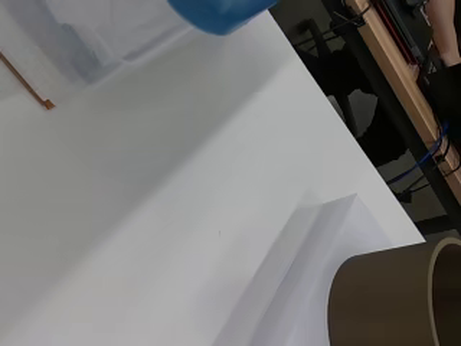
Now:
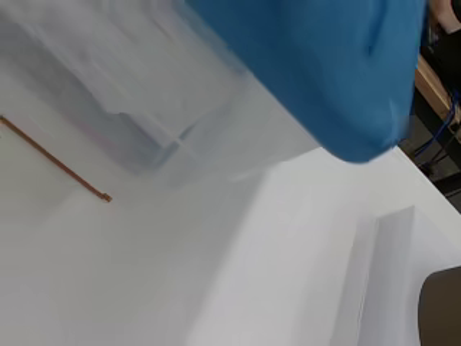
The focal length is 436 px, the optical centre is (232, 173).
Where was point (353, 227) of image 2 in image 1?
[294, 204]
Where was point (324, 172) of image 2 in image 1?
[276, 149]
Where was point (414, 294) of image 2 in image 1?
[331, 268]
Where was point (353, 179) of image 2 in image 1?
[305, 164]
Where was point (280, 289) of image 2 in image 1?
[201, 234]
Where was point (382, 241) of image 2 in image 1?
[318, 223]
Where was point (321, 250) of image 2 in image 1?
[254, 214]
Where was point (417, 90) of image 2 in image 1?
[407, 116]
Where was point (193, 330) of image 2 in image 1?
[102, 241]
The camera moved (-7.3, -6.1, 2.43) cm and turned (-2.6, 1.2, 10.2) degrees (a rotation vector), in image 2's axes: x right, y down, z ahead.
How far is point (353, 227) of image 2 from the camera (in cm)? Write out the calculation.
Same point in image 1: (294, 204)
Lens distortion: small
With the camera's turn undone = (294, 204) rotated by (2.6, -1.2, -10.2) degrees = (287, 174)
Disparity in x = 287 - 353 = -66 px
Pixels from centre = 287 - 232 = 55 px
Depth = (focal length · move right - pixels from centre · move ahead) / disparity = (436 · (-7.3) - 55 · 2.43) / (-66) = (-3182.8 - 133.65) / (-66) = -3316.45 / (-66) = 50.2 cm
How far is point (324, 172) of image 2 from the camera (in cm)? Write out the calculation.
Same point in image 1: (276, 149)
Lens distortion: small
With the camera's turn undone = (276, 149) rotated by (2.6, -1.2, -10.2) degrees = (260, 123)
Disparity in x = 260 - 324 = -64 px
Pixels from centre = 260 - 232 = 28 px
Depth = (focal length · move right - pixels from centre · move ahead) / disparity = (436 · (-7.3) - 28 · 2.43) / (-64) = (-3182.8 - 68.04) / (-64) = -3250.84 / (-64) = 50.8 cm
